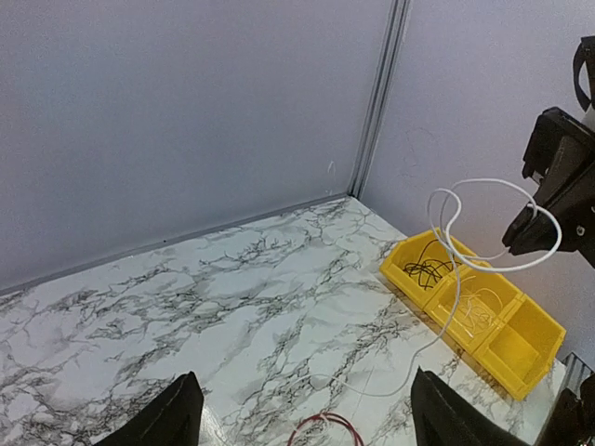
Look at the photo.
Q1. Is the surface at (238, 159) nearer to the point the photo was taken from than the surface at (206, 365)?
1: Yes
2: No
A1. 2: No

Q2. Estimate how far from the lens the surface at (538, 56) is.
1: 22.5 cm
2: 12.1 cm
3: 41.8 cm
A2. 3: 41.8 cm

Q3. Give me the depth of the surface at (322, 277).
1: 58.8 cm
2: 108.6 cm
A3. 1: 58.8 cm

